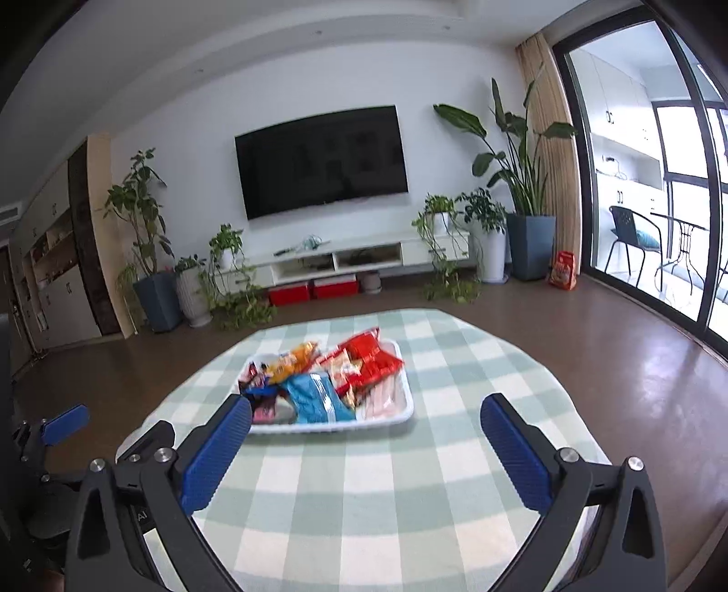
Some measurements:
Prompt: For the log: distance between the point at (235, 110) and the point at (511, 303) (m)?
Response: Roughly 2.81 metres.

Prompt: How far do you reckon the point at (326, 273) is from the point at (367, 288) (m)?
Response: Roughly 0.36 metres.

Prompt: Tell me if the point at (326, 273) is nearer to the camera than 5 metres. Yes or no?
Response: Yes.

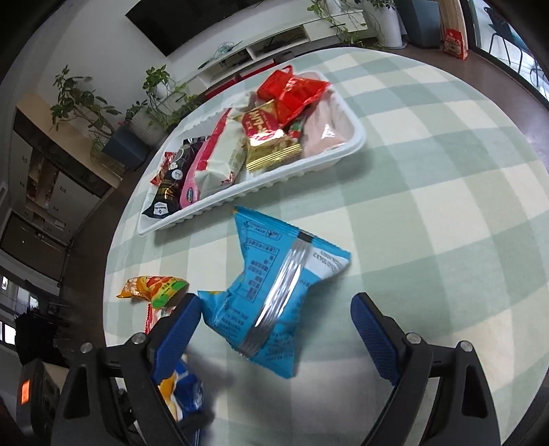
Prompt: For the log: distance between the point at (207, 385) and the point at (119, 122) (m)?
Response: Roughly 2.61 metres.

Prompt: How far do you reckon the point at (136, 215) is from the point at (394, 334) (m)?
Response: Roughly 0.41 metres.

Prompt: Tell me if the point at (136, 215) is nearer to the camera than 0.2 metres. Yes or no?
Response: No.

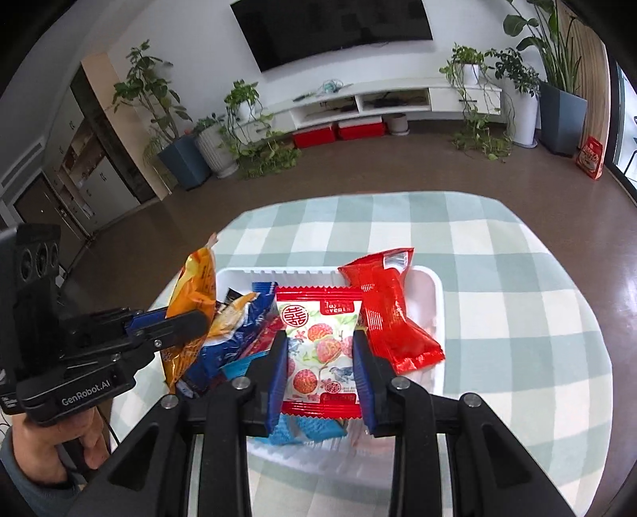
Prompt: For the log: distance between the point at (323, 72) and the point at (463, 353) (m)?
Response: Roughly 2.16 metres.

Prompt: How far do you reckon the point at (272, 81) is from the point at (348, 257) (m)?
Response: Roughly 2.16 metres.

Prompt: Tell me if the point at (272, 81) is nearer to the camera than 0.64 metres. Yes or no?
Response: No.

